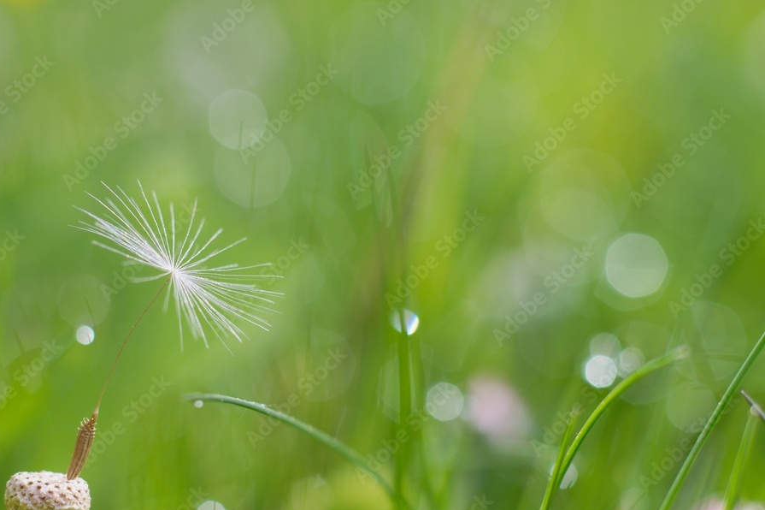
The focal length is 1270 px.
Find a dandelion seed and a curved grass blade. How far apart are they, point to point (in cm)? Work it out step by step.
Dandelion seed: pixel (184, 265), depth ≈ 7.4 cm
Curved grass blade: pixel (308, 432), depth ≈ 7.0 cm
Offset across the image ≈ 1.2 cm
Depth offset = 7.4 − 7.0 = 0.4 cm
Total distance = √(offset across the image² + depth offset²) = √(1.2² + 0.4²) = 1.3 cm
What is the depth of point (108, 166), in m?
0.108
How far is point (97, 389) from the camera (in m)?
0.088
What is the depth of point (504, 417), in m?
0.099
